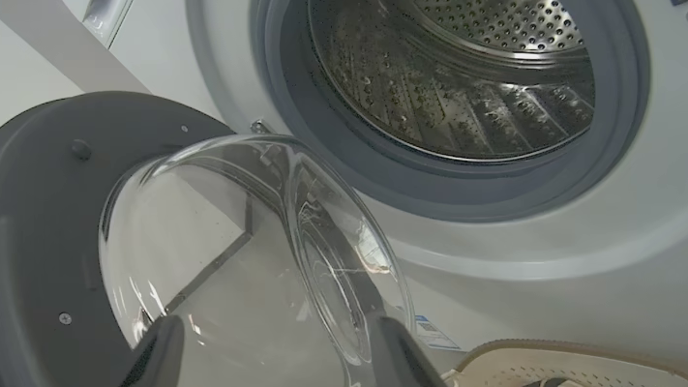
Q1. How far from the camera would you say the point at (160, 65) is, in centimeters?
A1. Somewhere near 51.3 cm.

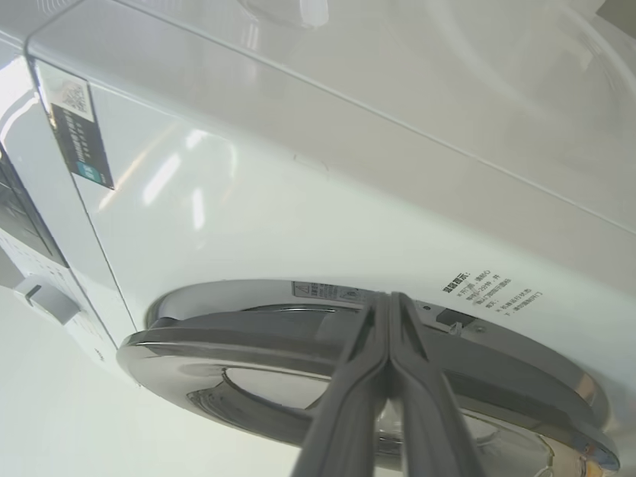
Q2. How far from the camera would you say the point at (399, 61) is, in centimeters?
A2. Somewhere near 16.8 cm.

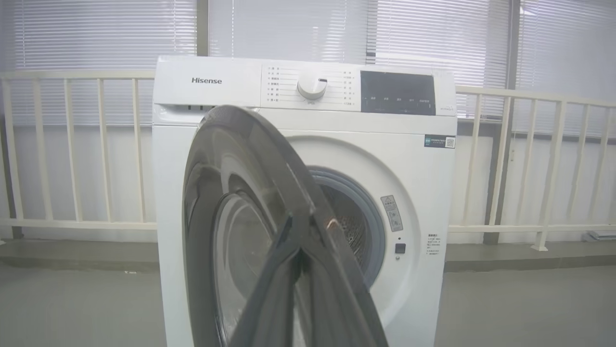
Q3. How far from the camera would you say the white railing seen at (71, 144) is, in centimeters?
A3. Somewhere near 104.5 cm.

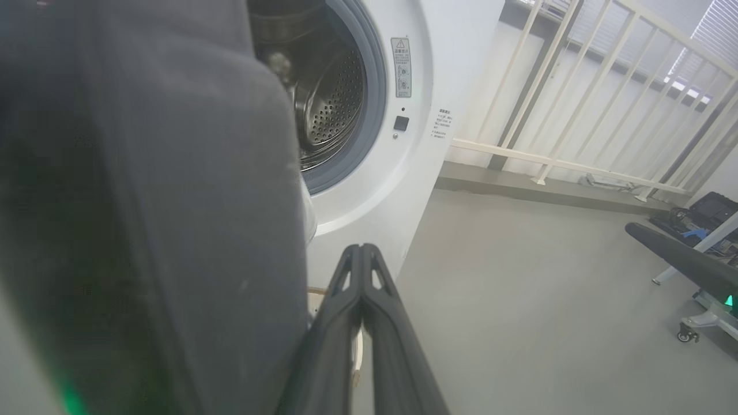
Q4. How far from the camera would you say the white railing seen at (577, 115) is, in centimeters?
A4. Somewhere near 129.3 cm.

